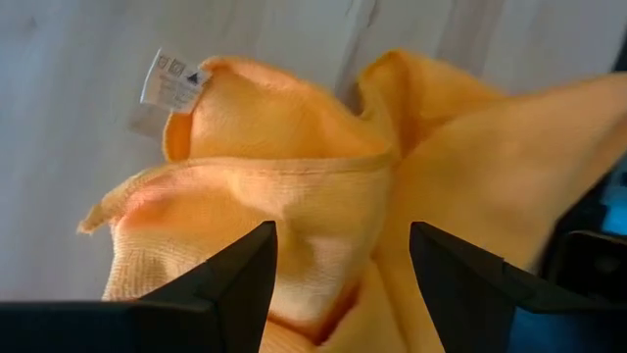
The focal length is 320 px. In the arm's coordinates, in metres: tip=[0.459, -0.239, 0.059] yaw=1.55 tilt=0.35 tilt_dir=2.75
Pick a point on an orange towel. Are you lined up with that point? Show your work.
Orange towel: pixel (464, 158)
Where the gripper would land: (345, 235)
Offset right in the image ≈ 0.055 m
Offset up in the image ≈ 0.027 m
Image right, in the arm's axes = (cos(yaw), sin(yaw)) = (cos(1.55), sin(1.55)) = (0.021, 1.000)
Image up, in the arm's axes = (-sin(yaw), cos(yaw)) = (-1.000, 0.021)
Move = offset right * image right + offset up * image up = 0.055 * (0.021, 1.000) + 0.027 * (-1.000, 0.021) = (-0.026, 0.056) m
Target = tip + move = (0.459, -0.239) + (-0.026, 0.056) = (0.433, -0.183) m
Distance to move = sqrt((-0.026)^2 + 0.056^2) = 0.062 m
Lined up (within 0.02 m)? 0.062 >= 0.02, so no
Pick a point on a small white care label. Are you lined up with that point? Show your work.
Small white care label: pixel (174, 78)
Where the gripper would land: (345, 235)
Offset right in the image ≈ -0.061 m
Offset up in the image ≈ 0.057 m
Image right, in the arm's axes = (cos(yaw), sin(yaw)) = (cos(1.55), sin(1.55)) = (0.021, 1.000)
Image up, in the arm's axes = (-sin(yaw), cos(yaw)) = (-1.000, 0.021)
Move = offset right * image right + offset up * image up = -0.061 * (0.021, 1.000) + 0.057 * (-1.000, 0.021) = (-0.058, -0.060) m
Target = tip + move = (0.459, -0.239) + (-0.058, -0.060) = (0.401, -0.299) m
Distance to move = sqrt((-0.058)^2 + (-0.060)^2) = 0.083 m
Lined up (within 0.02 m)? 0.083 >= 0.02, so no
